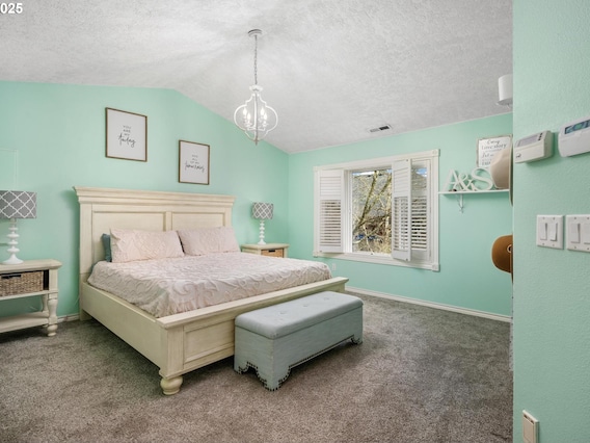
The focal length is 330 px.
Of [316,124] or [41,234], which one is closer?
[41,234]

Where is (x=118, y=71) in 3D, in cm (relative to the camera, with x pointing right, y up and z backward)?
(-183, 157, -350)

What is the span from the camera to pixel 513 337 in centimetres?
136

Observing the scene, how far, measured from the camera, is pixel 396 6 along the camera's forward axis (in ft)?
7.94

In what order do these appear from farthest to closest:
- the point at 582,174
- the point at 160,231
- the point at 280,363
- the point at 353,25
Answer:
the point at 160,231 → the point at 353,25 → the point at 280,363 → the point at 582,174

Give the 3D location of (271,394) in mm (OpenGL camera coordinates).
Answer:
(-145, -1095, -2080)

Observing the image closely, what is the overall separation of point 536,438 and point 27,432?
7.81ft

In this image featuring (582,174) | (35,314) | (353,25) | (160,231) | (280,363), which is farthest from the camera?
(160,231)

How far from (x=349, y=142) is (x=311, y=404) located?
379 cm

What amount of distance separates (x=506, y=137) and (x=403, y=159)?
1.19 metres

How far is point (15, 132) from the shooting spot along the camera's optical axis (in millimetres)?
3328

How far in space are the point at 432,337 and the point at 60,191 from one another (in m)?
4.09

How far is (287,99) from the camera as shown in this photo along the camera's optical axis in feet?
13.6

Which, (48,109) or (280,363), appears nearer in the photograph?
(280,363)

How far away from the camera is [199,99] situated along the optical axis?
4539mm

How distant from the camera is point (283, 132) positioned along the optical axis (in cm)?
507

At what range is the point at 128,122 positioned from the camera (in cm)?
401

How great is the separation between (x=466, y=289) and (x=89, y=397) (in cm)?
370

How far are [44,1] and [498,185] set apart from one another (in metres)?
3.08

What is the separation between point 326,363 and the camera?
99.2 inches

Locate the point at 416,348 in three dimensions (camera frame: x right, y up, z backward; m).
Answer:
(1.05, -1.10, -2.79)

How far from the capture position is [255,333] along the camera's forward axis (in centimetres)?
223
